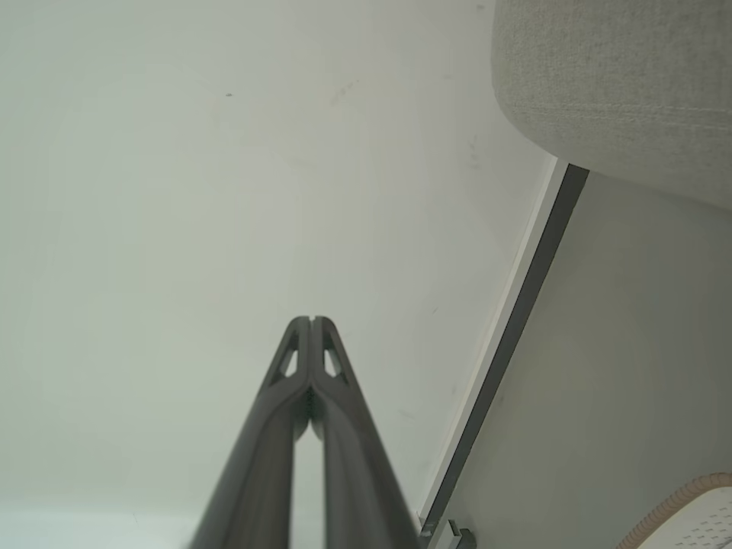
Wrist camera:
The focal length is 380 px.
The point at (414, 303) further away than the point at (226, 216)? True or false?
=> True
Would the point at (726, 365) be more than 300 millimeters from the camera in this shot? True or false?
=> True
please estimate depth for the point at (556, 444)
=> 682 millimeters
